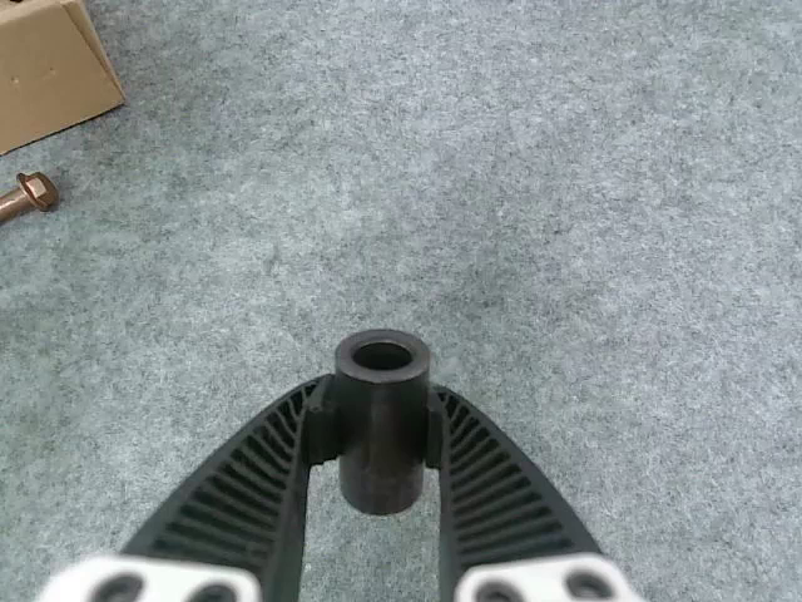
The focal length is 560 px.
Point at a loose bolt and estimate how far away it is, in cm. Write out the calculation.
Position in the image: (25, 196)
Edges: (21, 173), (30, 210)
Apparent span = √((30 − 21)² + (210 − 173)²) = 38 px
Real span ≈ 1.7 cm
Depth = focal length × real span / apparent span = 560 × 1.7 / 38 = 25.1 cm
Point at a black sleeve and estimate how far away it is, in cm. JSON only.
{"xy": [382, 428], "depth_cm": 11.8}
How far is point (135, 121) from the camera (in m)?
0.30
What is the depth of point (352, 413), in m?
0.12
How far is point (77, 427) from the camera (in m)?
0.25
